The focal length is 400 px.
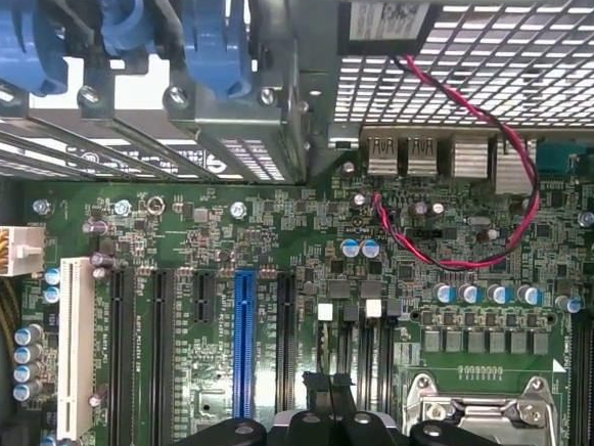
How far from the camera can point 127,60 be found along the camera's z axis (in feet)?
0.306

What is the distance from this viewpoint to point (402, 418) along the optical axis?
0.627 feet

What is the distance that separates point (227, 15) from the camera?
78 millimetres

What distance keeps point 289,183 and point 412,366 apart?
108 mm

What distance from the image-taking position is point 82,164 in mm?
162

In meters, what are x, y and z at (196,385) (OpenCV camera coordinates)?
(-0.050, 0.081, 0.199)

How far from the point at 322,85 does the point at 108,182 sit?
5.24 inches

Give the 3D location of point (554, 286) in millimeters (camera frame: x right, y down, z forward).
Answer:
(126, 31, 192)

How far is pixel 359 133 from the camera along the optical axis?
0.567ft

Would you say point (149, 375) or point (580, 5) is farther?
point (149, 375)

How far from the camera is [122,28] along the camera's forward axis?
81 mm

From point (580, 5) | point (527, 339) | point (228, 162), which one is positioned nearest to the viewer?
point (580, 5)

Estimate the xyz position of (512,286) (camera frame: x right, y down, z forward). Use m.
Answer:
(0.106, 0.031, 0.192)

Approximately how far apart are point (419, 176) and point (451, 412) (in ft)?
0.375

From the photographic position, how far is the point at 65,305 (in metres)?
0.190

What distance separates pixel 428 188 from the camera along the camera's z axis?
196 millimetres

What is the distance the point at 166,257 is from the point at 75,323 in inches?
2.02

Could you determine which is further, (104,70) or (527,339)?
(527,339)

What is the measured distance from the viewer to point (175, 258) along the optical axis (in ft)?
0.662

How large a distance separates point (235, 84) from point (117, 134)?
4.3cm

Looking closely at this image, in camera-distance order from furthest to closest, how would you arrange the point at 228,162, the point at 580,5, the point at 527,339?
the point at 527,339, the point at 228,162, the point at 580,5

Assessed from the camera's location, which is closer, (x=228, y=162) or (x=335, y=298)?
(x=228, y=162)

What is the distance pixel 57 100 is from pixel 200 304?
0.117m
